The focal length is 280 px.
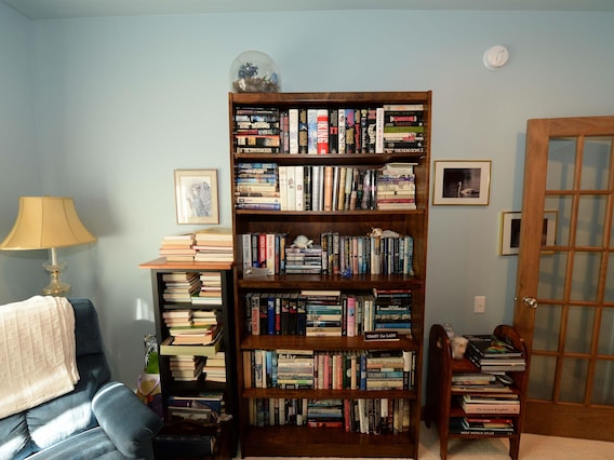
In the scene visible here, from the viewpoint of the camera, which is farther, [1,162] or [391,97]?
[1,162]

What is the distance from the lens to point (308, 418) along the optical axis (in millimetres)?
1774

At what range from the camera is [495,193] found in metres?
1.82

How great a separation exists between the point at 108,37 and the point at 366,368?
8.61 ft

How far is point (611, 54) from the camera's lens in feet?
5.58

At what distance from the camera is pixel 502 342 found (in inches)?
67.4

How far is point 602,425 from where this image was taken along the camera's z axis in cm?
174

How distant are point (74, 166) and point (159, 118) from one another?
68 centimetres

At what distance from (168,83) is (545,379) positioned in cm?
314

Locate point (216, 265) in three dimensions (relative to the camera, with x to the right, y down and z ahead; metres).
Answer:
(-0.50, 0.20, 1.58)

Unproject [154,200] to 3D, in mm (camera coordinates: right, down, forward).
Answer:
(-1036, -203, 1928)

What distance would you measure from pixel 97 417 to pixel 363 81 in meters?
2.36

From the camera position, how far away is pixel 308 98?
1.42 metres

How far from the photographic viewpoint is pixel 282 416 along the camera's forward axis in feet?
5.86

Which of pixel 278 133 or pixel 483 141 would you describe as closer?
pixel 278 133

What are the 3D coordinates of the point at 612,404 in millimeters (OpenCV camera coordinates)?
(1958, 1117, 1752)

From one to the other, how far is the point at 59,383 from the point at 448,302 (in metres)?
2.27

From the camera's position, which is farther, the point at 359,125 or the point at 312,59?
the point at 312,59

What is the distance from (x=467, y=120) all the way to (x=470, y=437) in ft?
6.32

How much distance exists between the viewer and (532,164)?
1.64 m

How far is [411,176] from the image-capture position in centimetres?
157
